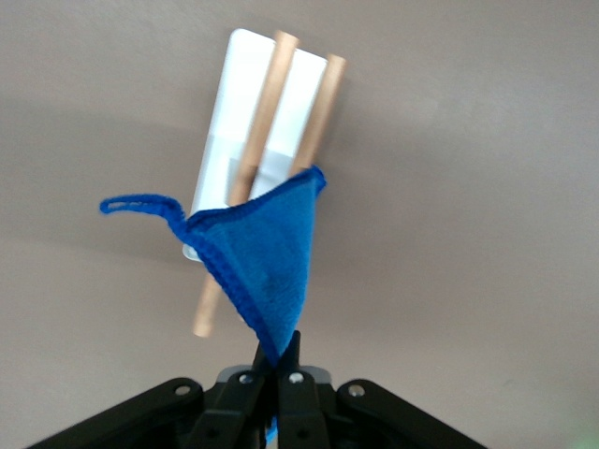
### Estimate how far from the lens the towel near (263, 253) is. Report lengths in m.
0.157 m

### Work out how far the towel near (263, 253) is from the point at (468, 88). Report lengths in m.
0.347 m

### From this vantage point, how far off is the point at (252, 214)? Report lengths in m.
0.158 m

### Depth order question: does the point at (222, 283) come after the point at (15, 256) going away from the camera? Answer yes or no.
no

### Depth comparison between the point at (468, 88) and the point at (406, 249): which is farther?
the point at (406, 249)

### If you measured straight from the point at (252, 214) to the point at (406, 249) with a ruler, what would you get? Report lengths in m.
0.343 m

